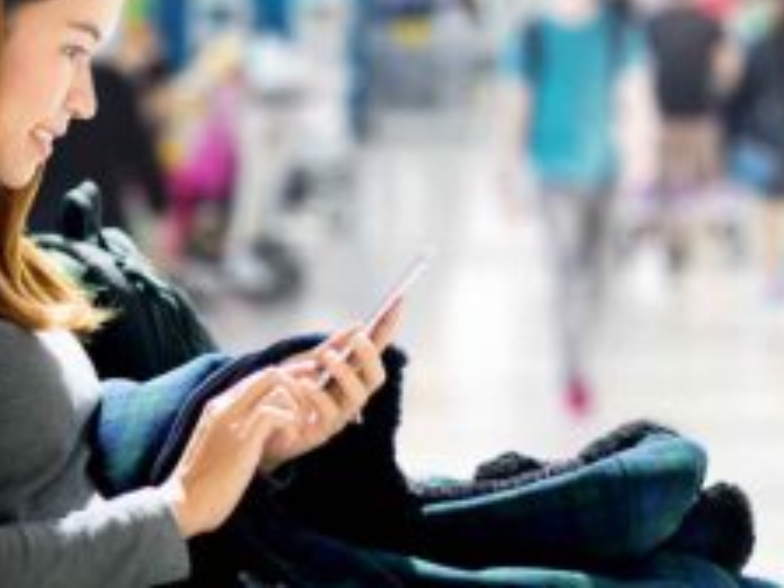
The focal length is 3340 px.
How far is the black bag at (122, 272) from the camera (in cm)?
277.7
